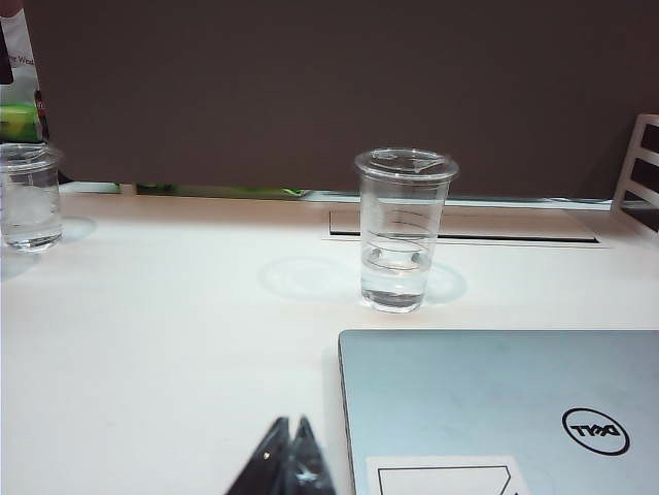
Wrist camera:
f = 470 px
[request] How far forward until the jaws are level with the laptop in centimetres? Leave out the unit.
[reply] 16.2
[request] Which direction and how far sideways to align the fingertips with the laptop in centimetres? Leave out the unit. Positive means right.
[reply] 14.9
[request] Question for the scene: gripper goes 30 centimetres ahead in its facing direction — is the Dell logo at column 591, row 428 still beyond it? True or false?
[reply] False
[request] What's the sideways correction so the jaws line up with the Dell logo at column 591, row 428 in centimetres? Leave out the unit. Count right as positive.
[reply] 17.3
